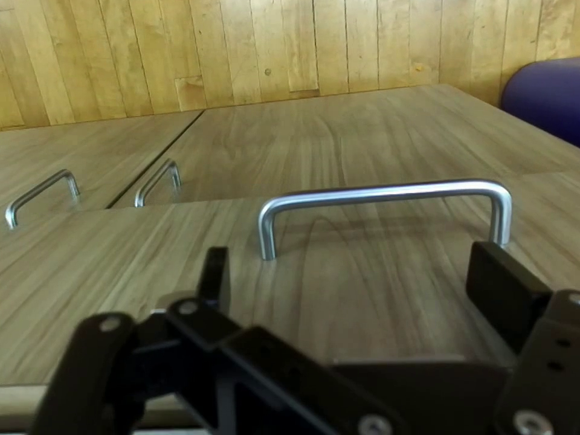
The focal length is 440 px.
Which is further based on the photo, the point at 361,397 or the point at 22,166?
the point at 22,166

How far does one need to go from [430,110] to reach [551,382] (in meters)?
0.596

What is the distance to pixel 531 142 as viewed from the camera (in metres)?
0.447

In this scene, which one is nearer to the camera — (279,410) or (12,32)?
(279,410)

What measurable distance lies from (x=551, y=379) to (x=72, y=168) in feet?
1.843

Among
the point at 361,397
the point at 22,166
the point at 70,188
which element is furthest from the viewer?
the point at 22,166

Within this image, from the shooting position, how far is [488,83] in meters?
0.873

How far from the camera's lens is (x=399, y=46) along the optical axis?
0.847 metres

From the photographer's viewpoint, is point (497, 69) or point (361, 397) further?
point (497, 69)

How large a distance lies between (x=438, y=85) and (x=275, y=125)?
13.41 inches

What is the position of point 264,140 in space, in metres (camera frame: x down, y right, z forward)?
(-0.099, -0.034, 0.566)

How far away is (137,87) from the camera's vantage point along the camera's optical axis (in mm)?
884

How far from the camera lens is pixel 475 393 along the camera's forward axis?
0.086m

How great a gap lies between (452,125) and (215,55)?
509 millimetres

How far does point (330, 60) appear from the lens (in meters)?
0.859

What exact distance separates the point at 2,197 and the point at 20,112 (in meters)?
0.565

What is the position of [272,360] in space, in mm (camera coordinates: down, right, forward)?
(28, -3, 86)

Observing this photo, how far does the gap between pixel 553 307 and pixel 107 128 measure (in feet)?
2.489

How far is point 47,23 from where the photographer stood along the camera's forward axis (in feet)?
2.742

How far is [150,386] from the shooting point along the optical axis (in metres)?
0.106

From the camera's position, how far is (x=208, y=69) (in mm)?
868

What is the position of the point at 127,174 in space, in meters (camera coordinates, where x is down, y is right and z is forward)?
(-0.049, -0.185, 0.490)

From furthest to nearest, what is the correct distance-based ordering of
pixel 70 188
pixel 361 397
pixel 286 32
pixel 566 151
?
1. pixel 286 32
2. pixel 70 188
3. pixel 566 151
4. pixel 361 397
